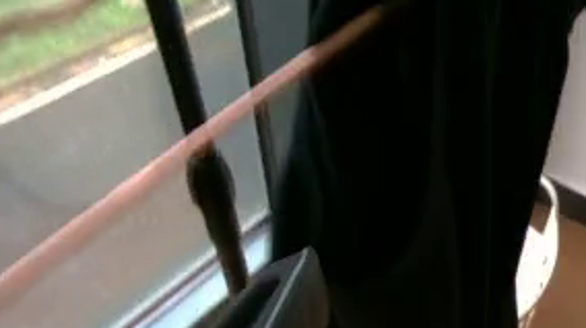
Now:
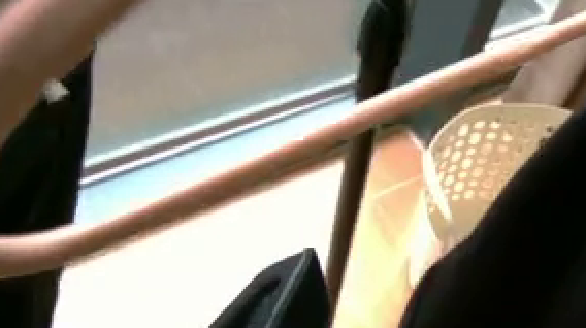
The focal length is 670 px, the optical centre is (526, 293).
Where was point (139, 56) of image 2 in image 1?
[39, 283]
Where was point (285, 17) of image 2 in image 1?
[160, 198]
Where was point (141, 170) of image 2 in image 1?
out of view
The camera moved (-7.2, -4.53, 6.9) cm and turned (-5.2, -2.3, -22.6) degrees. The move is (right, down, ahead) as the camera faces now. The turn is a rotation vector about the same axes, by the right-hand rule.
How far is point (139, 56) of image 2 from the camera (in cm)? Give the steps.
In image 1: (39, 283)
Lens distortion: too large to triangulate
Estimated depth ≈ 105.5 cm
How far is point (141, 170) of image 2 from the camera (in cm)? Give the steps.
In image 1: out of view, so can't triangulate
Estimated depth ≈ 116.7 cm
